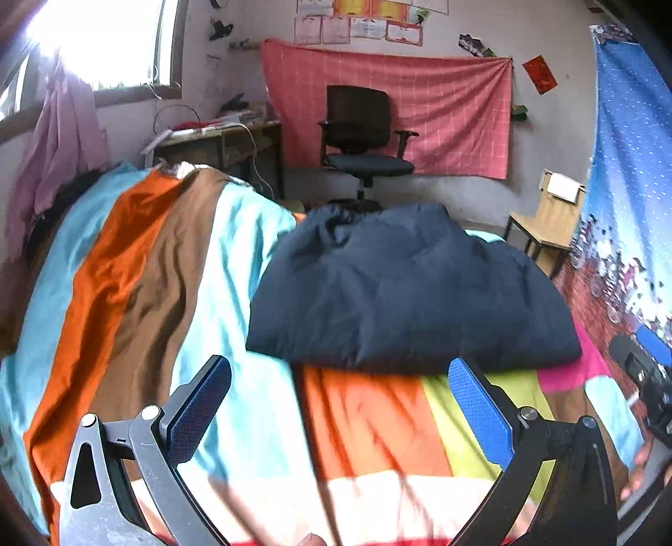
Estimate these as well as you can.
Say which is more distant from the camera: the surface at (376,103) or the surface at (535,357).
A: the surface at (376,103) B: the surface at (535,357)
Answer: A: the surface at (376,103)
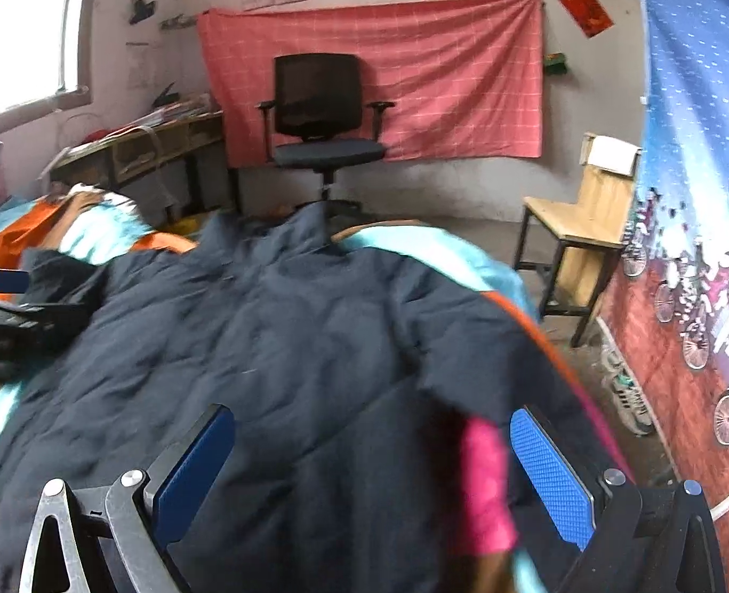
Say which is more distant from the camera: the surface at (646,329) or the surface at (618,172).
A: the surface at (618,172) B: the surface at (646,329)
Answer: A: the surface at (618,172)
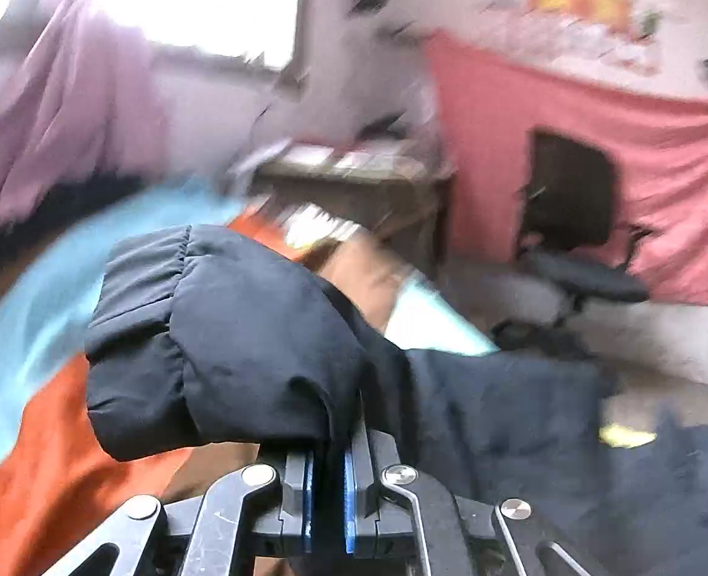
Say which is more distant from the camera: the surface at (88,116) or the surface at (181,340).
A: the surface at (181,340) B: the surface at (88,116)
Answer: B: the surface at (88,116)
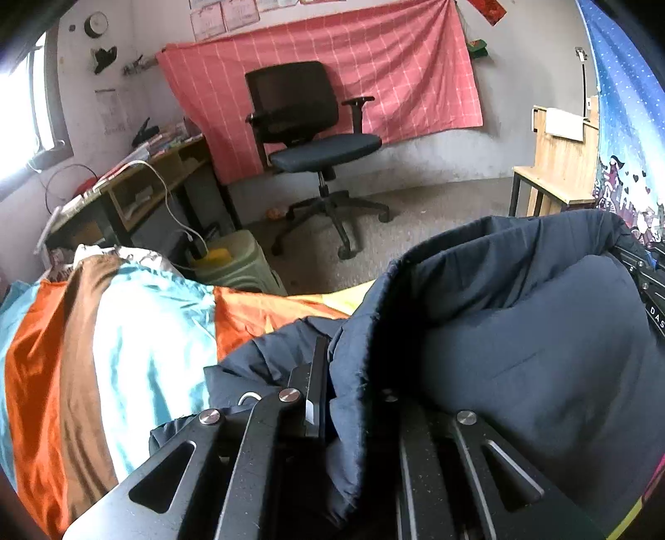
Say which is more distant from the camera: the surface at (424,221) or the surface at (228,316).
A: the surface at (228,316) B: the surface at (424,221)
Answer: B: the surface at (424,221)
